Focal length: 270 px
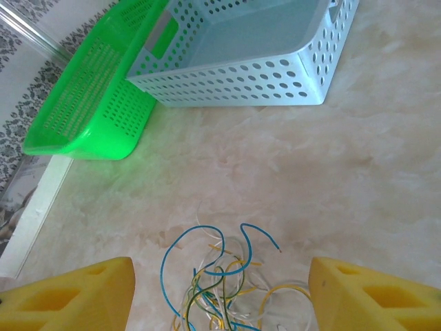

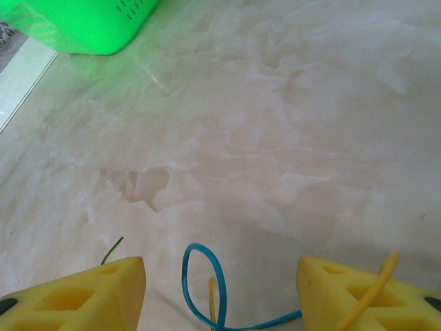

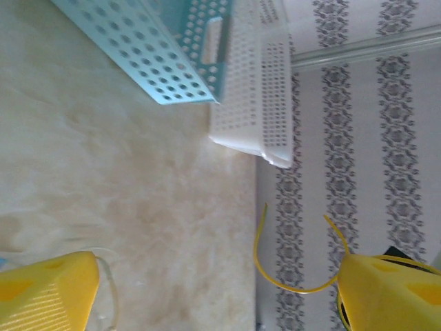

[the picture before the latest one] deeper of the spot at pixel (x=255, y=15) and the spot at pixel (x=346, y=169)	The spot at pixel (x=255, y=15)
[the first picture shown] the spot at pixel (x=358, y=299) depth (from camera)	6.4 centimeters
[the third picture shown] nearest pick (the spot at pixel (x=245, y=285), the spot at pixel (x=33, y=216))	The spot at pixel (x=33, y=216)
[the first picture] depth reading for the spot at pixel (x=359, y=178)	22.8 centimeters
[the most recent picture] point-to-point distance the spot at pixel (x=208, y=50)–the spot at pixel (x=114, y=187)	22.4 centimeters
